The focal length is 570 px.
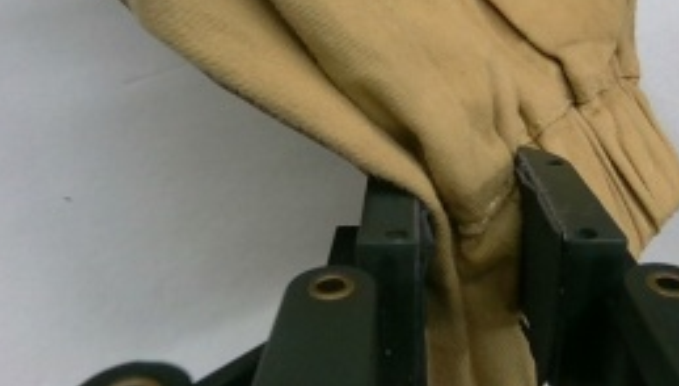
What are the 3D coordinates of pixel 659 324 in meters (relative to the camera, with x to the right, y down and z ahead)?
(0.035, 0.015, 0.060)

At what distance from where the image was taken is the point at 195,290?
20.9 cm

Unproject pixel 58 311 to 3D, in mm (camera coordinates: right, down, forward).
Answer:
(-87, 36, 195)

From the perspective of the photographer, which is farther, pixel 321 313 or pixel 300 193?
pixel 300 193

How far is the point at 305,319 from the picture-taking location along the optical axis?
0.07 m

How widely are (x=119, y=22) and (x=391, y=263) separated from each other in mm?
193

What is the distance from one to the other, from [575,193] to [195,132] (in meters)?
0.17

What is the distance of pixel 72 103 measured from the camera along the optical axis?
0.705 ft

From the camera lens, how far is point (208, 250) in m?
0.21

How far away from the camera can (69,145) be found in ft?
0.69

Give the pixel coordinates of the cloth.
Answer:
(389, 11)

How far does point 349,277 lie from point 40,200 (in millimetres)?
164

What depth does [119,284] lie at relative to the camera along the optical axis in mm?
202

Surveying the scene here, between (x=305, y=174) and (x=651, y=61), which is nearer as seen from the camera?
(x=305, y=174)

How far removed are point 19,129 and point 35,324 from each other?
6.5 cm

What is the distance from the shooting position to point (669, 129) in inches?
12.46

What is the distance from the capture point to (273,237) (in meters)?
0.22

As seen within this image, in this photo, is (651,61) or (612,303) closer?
(612,303)
